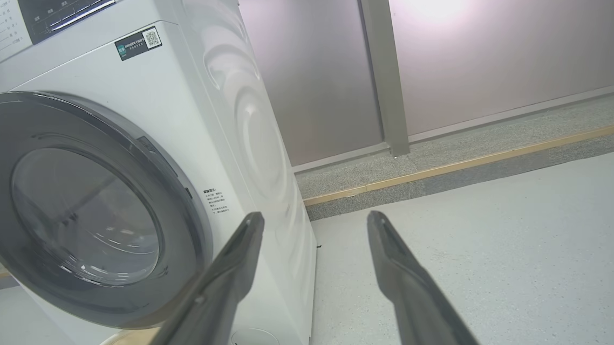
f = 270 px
[request] Compute the depth of the surface at (462, 203) in camera coordinates. Give it in centimeters. A rough figure will do.
[reply] 98 centimeters
[request] Compute the depth of the surface at (369, 205) in camera coordinates. Give it in centimeters. A rough figure will do.
[reply] 113 centimeters
[request] Compute the depth of the surface at (50, 132) in camera coordinates. Give it in centimeters. A rough figure will do.
[reply] 41 centimeters
[request] Compute the depth of the surface at (321, 81) in camera coordinates. Give it in centimeters. A rough figure will do.
[reply] 125 centimeters
[request] Compute the depth of the surface at (277, 316) in camera coordinates. Give it in centimeters. A rough figure will do.
[reply] 54 centimeters
[request] Compute the depth of the surface at (459, 236) in camera coordinates. Give it in centimeters. A rough figure will do.
[reply] 83 centimeters
[request] distance camera the surface at (384, 104)
Give it in centimeters. A rough figure will do.
[reply] 123 centimeters
